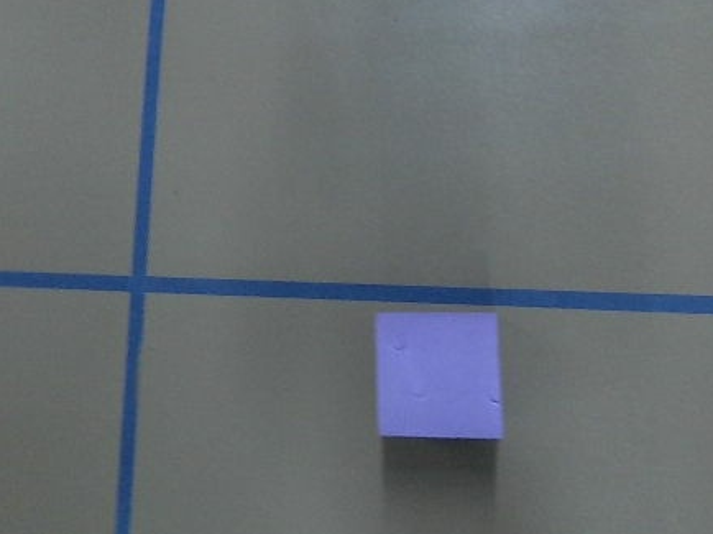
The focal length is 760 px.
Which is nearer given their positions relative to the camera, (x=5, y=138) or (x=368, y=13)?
(x=368, y=13)

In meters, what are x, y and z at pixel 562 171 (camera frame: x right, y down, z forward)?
(0.119, -0.055, 0.434)

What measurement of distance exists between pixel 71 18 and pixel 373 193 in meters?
0.233

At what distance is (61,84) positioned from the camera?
488mm

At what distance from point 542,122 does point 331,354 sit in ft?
0.603

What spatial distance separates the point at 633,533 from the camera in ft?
1.369

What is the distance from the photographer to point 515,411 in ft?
1.413

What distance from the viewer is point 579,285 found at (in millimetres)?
429

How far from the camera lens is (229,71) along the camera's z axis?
47.1 centimetres

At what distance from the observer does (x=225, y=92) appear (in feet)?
1.542

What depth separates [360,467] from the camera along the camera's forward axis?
44.3 cm

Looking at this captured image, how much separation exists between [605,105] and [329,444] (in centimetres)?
25.3

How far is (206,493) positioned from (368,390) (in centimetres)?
11.5

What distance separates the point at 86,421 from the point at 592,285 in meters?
0.313

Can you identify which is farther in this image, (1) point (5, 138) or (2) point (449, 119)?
(1) point (5, 138)

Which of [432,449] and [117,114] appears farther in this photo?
[117,114]

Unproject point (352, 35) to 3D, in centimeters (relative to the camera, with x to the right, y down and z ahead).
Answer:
(-0.3, -14.2, 45.9)

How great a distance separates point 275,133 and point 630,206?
0.701 ft

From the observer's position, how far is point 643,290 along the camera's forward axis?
42.3 centimetres

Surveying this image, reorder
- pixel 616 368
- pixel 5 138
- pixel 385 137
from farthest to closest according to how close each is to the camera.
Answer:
pixel 5 138, pixel 385 137, pixel 616 368

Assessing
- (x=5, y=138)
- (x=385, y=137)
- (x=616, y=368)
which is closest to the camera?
(x=616, y=368)

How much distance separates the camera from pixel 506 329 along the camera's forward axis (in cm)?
43.4

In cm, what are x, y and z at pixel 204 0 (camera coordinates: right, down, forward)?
(-9.7, -17.0, 47.6)
